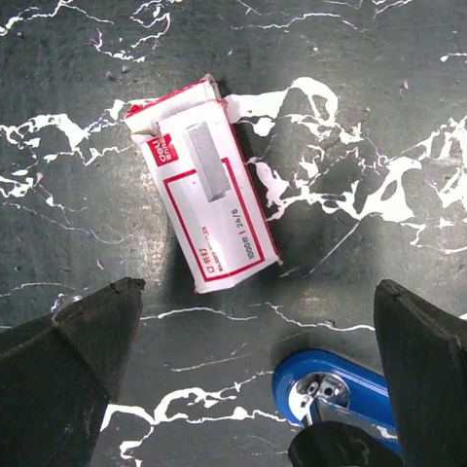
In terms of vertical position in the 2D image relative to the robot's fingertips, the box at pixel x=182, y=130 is further up.
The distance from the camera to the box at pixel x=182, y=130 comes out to 0.15 m.
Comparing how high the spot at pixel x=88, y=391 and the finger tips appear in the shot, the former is lower.
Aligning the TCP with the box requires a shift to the left.
